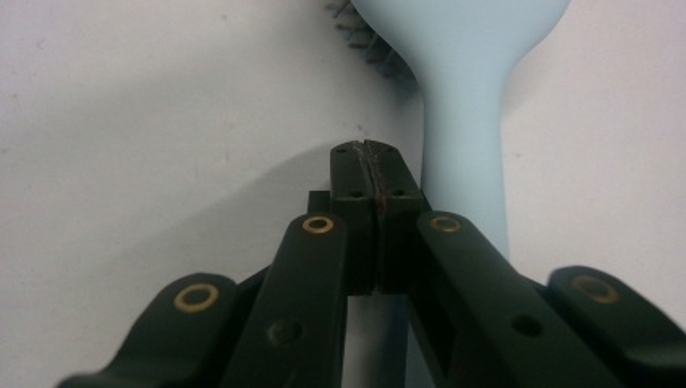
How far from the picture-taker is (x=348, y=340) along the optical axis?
0.106m

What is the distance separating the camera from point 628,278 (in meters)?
0.128

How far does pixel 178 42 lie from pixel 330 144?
56 mm

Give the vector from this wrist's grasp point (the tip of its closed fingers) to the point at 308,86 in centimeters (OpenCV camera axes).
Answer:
(-1.6, -3.0, 0.5)

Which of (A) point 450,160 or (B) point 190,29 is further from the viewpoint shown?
(B) point 190,29

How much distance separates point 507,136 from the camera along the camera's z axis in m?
0.125

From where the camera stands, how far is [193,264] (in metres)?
0.101

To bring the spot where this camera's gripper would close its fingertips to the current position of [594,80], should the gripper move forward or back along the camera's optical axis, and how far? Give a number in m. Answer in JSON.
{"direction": "forward", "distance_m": 0.026}

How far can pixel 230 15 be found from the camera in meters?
0.111

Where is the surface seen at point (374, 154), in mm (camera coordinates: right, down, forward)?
(8, -11, 94)

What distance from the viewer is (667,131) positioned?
0.138m

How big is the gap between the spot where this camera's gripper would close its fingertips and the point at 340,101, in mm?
27

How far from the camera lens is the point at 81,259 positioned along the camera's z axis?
0.096 meters

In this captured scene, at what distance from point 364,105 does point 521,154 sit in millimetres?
59

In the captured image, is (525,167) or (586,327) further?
(525,167)

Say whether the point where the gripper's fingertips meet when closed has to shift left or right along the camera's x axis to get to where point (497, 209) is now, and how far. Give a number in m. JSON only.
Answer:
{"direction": "right", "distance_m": 0.033}

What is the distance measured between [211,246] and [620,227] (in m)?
0.144

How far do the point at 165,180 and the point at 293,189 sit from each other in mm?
37

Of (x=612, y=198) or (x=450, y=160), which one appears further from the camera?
(x=612, y=198)

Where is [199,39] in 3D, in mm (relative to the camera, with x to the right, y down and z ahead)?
(-44, -48, 108)

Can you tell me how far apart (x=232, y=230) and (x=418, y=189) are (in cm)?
5.8

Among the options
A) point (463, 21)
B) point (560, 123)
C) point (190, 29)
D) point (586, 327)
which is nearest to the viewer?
point (586, 327)

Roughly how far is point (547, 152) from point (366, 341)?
92mm

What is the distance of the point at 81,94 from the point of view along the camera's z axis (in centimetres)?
10.0

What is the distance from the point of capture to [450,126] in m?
0.082

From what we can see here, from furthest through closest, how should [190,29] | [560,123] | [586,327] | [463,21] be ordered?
[560,123] > [190,29] > [463,21] > [586,327]

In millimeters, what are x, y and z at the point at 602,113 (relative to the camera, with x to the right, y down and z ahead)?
(99, -31, 133)
